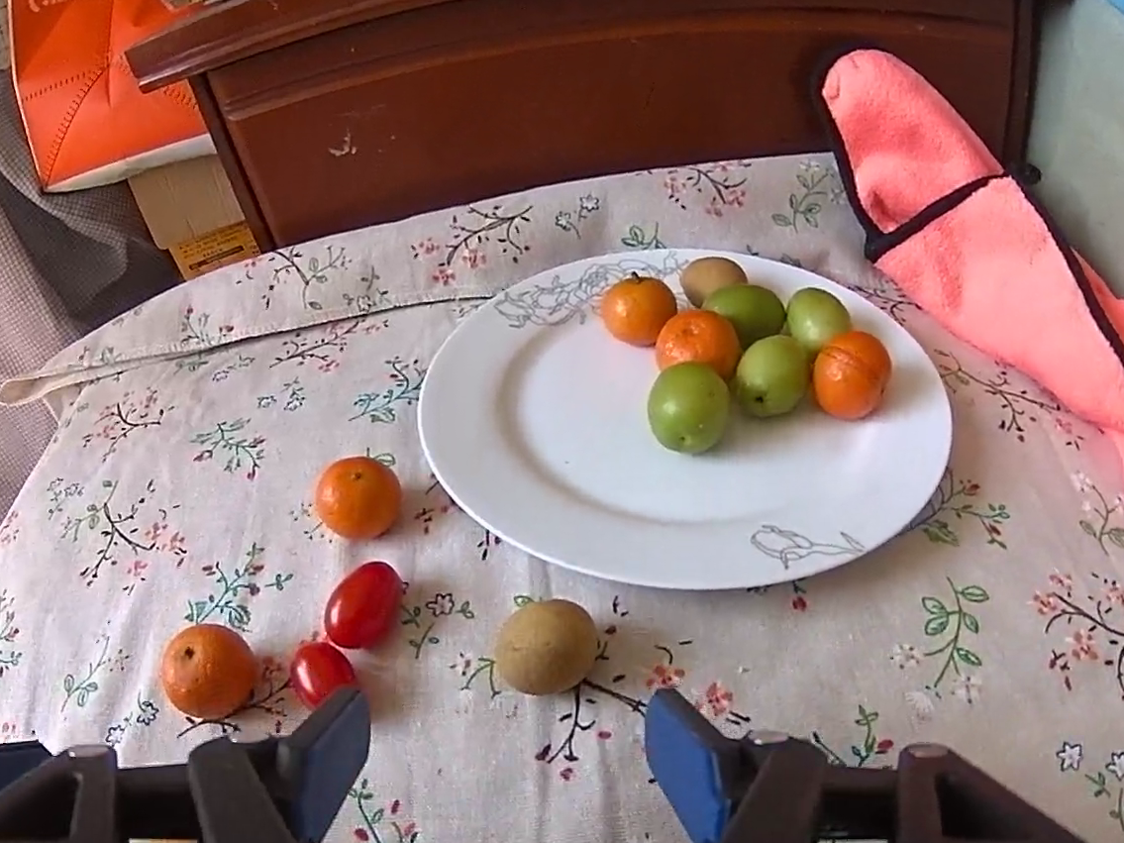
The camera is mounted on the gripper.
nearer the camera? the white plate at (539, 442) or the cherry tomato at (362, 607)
cherry tomato
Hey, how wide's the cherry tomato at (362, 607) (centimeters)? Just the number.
2.2
